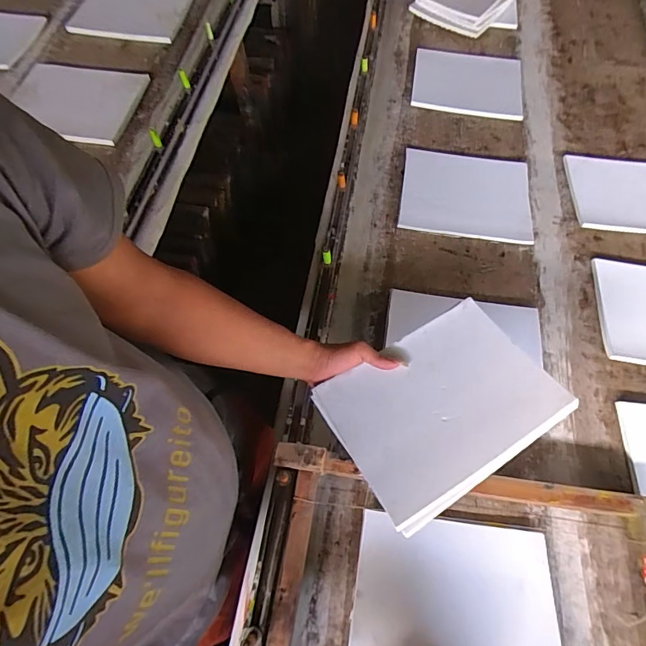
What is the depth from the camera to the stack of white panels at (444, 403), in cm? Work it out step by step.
Opposite edges: (365, 482), (530, 356)
True size parallel to the image plane: about 27.5 cm
Size in pixels = sqrt((530 - 365)^2 + (482 - 356)^2) = 208 px
Focal length: about 430 px
Distance = focal length * true size / size in pixels = 430 * 27.5 / 208 = 56.9 cm
